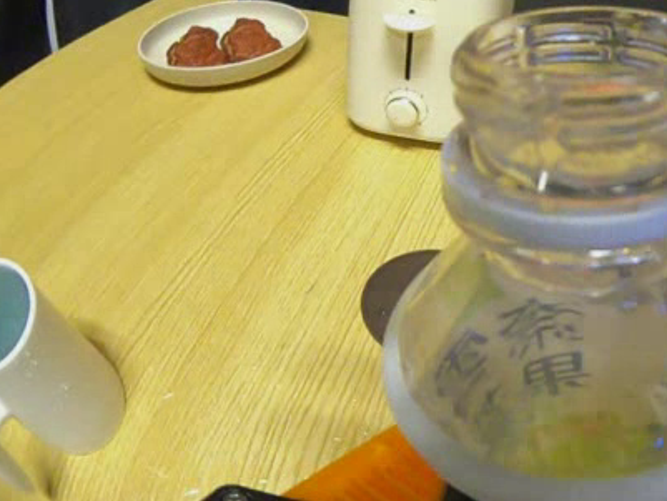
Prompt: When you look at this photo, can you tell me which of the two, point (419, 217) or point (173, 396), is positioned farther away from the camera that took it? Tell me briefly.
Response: point (419, 217)

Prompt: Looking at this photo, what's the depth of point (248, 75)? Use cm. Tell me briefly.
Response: Around 51.1 cm.

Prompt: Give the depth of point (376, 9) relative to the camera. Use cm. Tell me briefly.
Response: Approximately 35.4 cm.

